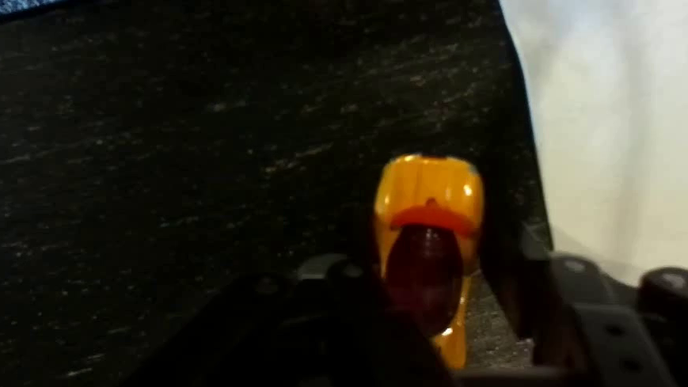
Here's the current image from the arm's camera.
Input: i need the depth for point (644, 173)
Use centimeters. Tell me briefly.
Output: Around 17.9 cm.
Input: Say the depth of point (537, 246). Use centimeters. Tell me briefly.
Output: Point (537, 246) sits about 14.2 cm away.
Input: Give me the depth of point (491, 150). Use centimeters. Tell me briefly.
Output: Roughly 17.7 cm.
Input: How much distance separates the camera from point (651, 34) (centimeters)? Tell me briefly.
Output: Roughly 17.3 cm from the viewpoint.
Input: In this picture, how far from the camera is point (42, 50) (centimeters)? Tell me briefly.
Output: About 16.7 cm from the camera.
